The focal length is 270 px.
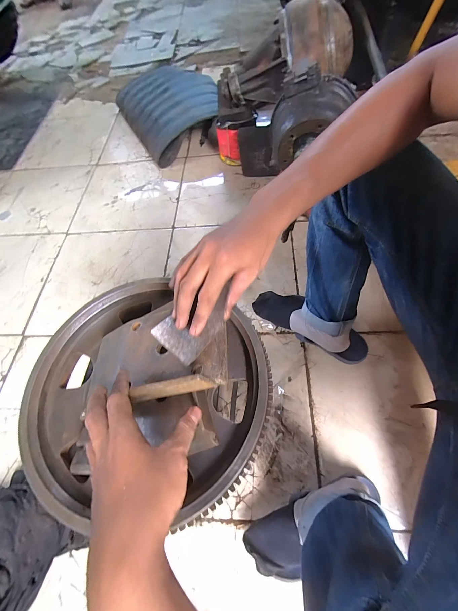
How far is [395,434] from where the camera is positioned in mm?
579

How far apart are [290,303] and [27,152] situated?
4.431ft

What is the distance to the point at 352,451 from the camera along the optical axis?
1.889ft

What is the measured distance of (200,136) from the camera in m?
1.168

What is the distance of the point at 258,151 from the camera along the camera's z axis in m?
0.932

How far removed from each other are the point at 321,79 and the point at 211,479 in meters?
0.682

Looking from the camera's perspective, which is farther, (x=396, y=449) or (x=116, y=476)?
(x=396, y=449)

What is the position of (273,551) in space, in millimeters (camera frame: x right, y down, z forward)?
(79, 431, 473)

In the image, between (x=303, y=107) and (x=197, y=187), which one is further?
(x=197, y=187)

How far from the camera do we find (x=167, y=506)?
17.7 centimetres

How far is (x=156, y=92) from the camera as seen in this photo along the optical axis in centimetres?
114.7

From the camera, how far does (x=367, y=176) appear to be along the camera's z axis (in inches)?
12.71

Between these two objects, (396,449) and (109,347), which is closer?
(109,347)

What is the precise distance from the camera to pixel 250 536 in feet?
1.598

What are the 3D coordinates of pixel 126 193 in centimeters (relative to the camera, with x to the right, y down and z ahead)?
(-39.4, -42.9, 103.9)

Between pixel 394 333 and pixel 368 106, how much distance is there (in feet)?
1.838

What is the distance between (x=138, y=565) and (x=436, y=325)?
0.415 meters

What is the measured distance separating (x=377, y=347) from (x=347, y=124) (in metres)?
0.536

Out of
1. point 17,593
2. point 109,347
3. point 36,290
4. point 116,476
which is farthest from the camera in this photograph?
point 36,290

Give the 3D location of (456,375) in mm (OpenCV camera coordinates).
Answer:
(297, 91, 352)

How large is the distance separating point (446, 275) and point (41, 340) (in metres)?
0.929

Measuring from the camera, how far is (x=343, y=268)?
471 mm

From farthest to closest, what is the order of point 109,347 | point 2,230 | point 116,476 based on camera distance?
point 2,230 → point 109,347 → point 116,476
